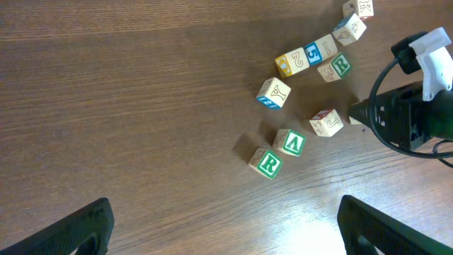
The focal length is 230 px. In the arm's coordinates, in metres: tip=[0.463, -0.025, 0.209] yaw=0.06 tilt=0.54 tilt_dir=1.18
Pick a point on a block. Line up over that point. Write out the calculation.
Block: at (266, 163)
Where the gripper would land: (184, 156)
Error right in the image ≈ 0.106 m
Error up in the image ≈ -0.007 m
Image right, in the arm's axes = (cos(yaw), sin(yaw)) = (cos(0.06), sin(0.06)) = (0.998, 0.060)
Image up, in the arm's axes = (-sin(yaw), cos(yaw)) = (-0.060, 0.998)
Move = error right × image right + error up × image up = 0.106 × (0.998, 0.060) + (-0.007) × (-0.060, 0.998) = (0.106, -0.001) m
New position = tip + move = (0.463, -0.025) + (0.106, -0.001) = (0.569, -0.026) m
Length of the move = √(0.106² + (-0.001)²) = 0.106 m
Lined up to begin with (within 0.02 m)? 0.106 ≥ 0.02, so no
